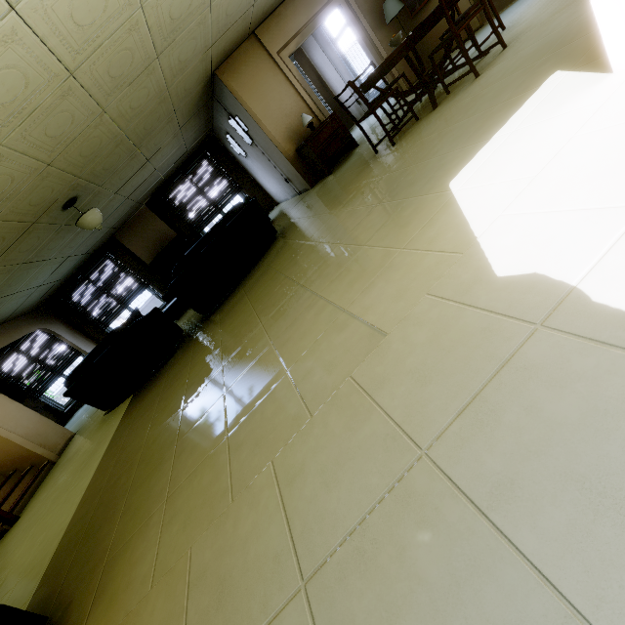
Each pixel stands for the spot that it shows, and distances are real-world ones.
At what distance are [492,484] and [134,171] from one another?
8086mm

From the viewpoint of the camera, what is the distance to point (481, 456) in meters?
0.78

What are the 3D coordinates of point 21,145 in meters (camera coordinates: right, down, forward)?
(-3.14, -1.81, 3.38)

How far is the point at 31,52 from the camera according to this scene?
2.62 meters

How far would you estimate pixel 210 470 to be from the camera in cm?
167

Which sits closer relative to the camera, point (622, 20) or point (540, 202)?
point (540, 202)

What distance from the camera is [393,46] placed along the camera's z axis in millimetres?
3992

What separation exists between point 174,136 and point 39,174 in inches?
145

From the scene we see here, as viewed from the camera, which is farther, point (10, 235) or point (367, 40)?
point (367, 40)

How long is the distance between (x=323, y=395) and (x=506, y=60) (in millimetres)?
3788

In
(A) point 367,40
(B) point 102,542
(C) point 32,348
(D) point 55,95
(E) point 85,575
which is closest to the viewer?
(E) point 85,575

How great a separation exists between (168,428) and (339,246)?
2128 mm

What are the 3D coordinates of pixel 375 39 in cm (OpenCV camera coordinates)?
(133, -575, 658)

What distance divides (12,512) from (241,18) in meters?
8.55

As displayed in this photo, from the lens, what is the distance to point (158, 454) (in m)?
2.37

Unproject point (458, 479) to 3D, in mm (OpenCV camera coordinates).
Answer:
(366, 418, 784)

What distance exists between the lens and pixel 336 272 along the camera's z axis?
236cm

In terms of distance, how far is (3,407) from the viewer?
5.90 metres

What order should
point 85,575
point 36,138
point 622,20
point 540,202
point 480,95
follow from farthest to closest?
1. point 36,138
2. point 480,95
3. point 85,575
4. point 622,20
5. point 540,202

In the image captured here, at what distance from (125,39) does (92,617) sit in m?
4.91

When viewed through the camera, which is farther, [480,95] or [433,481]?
[480,95]

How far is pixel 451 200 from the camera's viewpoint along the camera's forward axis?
1.84 meters

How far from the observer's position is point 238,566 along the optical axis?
1.08 meters
